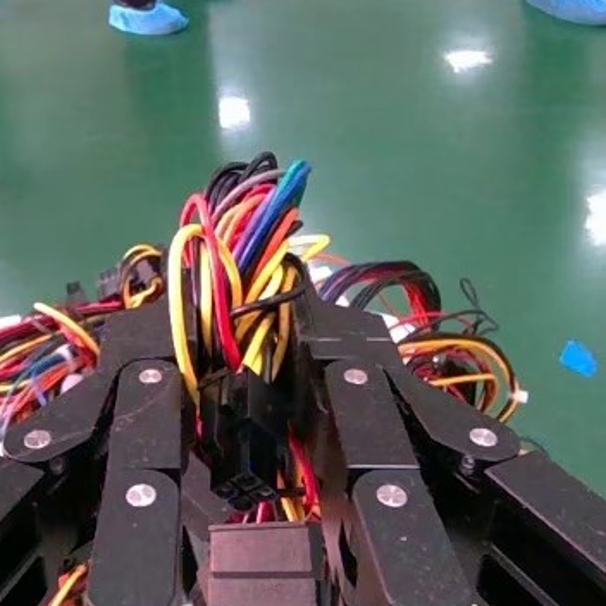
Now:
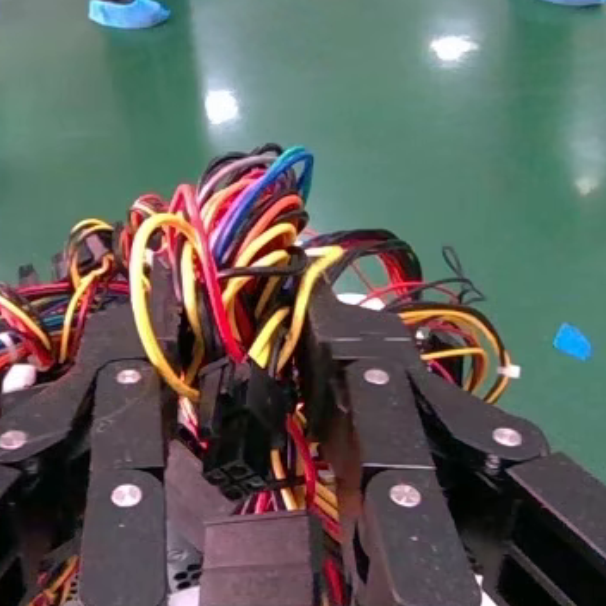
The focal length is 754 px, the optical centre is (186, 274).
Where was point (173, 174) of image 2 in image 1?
[186, 181]
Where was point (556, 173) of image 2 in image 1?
[568, 192]
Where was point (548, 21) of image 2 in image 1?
[563, 39]
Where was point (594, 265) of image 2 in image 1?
[602, 284]
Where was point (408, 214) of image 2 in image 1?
[421, 232]
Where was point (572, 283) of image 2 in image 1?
[580, 300]
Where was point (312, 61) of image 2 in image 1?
[328, 72]
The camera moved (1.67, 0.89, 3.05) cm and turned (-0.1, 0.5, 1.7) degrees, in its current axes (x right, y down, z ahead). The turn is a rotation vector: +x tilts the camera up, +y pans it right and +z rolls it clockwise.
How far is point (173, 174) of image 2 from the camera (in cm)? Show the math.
In image 1: (186, 181)
Lens distortion: small
Corrected for the turn = (186, 181) rotated by (0.1, -0.5, -1.7) degrees = (177, 180)
Parallax in y = 180 - 174 = 6 px, too small to triangulate
Estimated depth ≈ 183.9 cm
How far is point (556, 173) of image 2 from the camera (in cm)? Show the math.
In image 1: (568, 192)
Lens distortion: small
Corrected for the turn = (568, 192) rotated by (0.1, -0.5, -1.7) degrees = (557, 180)
Parallax in y = 180 - 173 = 7 px, too small to triangulate
Estimated depth ≈ 166.3 cm
